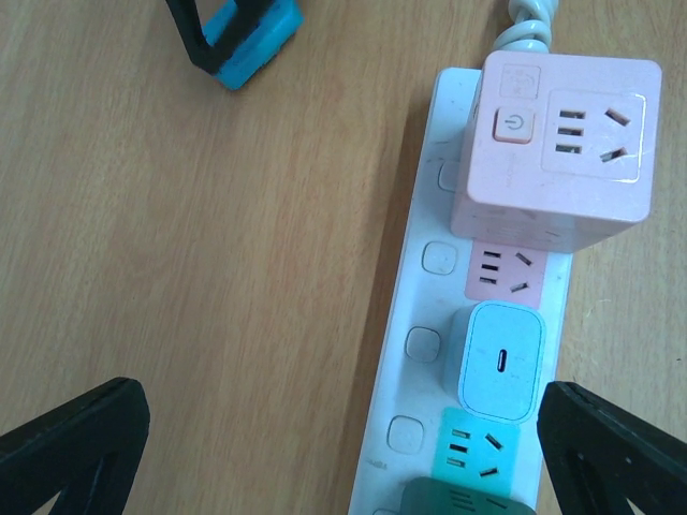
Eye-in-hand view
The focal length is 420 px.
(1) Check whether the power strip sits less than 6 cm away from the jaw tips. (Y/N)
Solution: N.
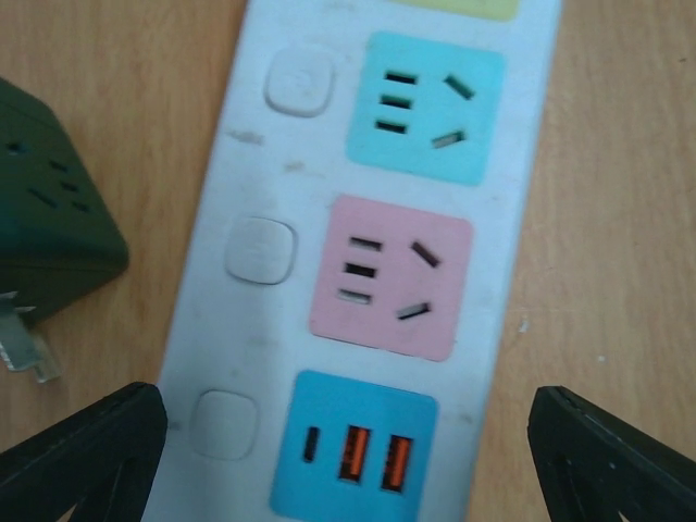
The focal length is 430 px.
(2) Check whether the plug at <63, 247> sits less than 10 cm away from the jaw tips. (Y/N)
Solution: Y.
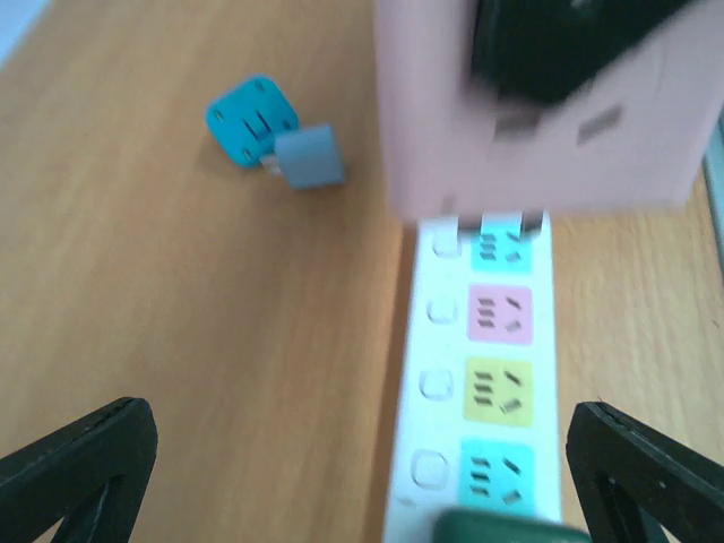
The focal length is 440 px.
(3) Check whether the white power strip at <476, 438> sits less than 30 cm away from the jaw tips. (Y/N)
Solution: Y.
